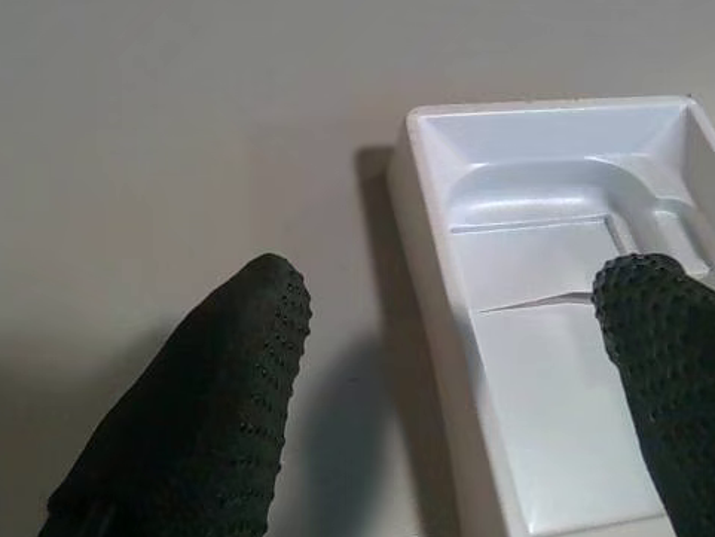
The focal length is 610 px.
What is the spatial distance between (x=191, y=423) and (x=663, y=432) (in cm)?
5.9

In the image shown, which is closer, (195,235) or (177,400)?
(177,400)

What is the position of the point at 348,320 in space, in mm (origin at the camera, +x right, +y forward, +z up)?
(-2, 172, -15)

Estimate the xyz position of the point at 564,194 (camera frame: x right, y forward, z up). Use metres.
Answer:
(0.071, 0.200, 0.025)

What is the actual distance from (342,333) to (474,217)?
58 millimetres

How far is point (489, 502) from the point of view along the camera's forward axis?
134 millimetres

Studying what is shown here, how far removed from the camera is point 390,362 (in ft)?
0.552

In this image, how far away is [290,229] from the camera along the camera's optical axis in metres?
0.182

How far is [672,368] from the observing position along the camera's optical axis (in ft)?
0.251

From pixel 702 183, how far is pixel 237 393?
18.0cm

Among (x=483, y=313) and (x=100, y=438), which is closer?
(x=100, y=438)

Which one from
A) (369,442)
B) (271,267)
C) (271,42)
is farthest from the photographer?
(271,42)

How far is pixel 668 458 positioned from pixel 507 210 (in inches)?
5.00

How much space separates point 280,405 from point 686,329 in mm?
55

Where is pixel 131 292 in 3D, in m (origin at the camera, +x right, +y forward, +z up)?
(-0.059, 0.162, -0.006)

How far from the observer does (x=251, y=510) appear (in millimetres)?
75

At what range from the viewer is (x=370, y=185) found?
19.7 centimetres

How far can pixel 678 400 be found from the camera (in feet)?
0.245

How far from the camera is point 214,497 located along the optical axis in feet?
0.212

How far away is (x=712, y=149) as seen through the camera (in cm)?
18.7

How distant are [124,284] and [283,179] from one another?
0.185 feet

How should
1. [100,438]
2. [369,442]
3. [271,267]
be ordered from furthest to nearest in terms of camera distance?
[369,442], [271,267], [100,438]
